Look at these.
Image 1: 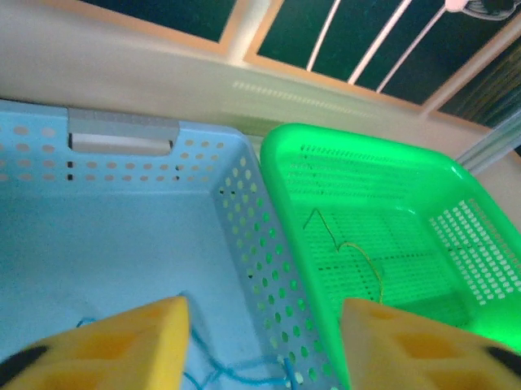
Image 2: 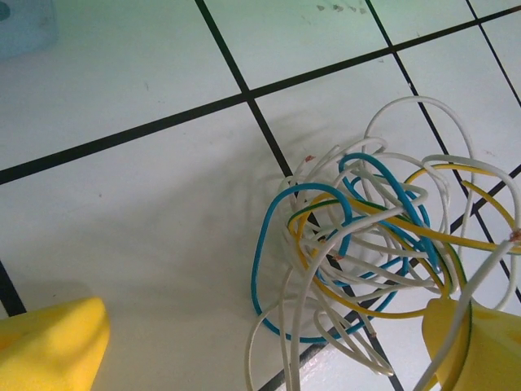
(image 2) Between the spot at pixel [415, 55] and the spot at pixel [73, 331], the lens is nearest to the spot at pixel [73, 331].
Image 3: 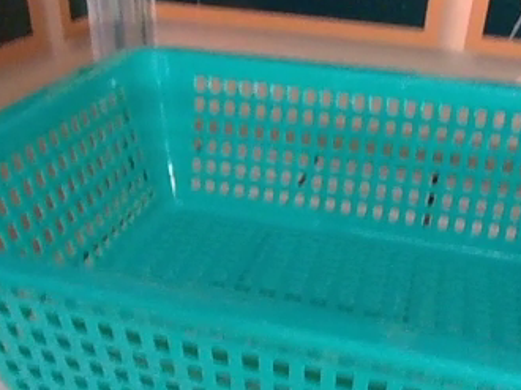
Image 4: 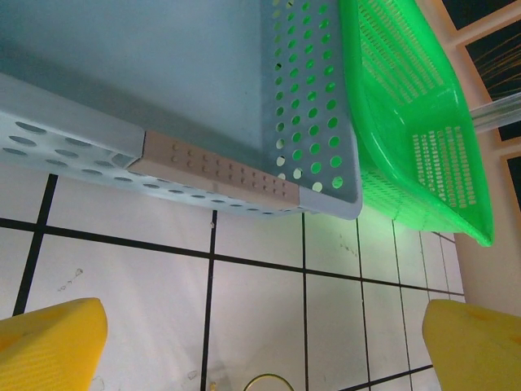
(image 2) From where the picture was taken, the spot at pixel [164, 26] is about 12.4 cm away.
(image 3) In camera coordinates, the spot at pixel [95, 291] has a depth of 18.8 cm.
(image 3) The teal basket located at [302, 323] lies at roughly 17.3 cm from the camera.
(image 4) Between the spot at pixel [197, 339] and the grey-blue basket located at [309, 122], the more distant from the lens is the grey-blue basket located at [309, 122].
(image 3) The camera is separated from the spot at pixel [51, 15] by 46.0 cm.
